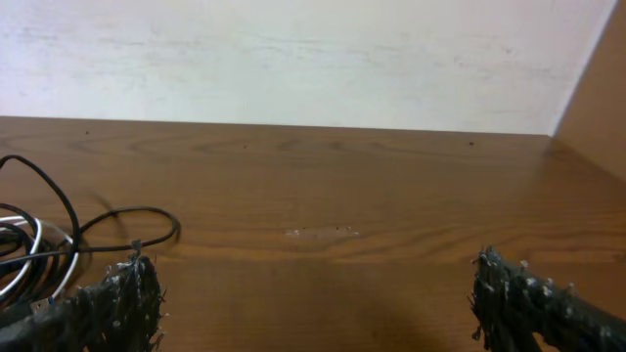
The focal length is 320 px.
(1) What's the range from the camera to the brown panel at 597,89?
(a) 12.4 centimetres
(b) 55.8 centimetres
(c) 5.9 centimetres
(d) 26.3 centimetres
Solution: b
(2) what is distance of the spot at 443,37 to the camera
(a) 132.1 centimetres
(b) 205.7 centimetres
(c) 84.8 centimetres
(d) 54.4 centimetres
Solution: d
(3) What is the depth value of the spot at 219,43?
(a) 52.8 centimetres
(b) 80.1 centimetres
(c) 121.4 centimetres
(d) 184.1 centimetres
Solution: a
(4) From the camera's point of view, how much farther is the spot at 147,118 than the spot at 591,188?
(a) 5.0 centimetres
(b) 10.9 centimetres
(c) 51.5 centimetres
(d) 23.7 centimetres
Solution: b
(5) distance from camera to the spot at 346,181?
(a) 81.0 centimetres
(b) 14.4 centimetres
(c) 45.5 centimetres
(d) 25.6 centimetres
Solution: c
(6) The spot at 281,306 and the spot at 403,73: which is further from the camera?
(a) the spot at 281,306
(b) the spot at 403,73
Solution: b
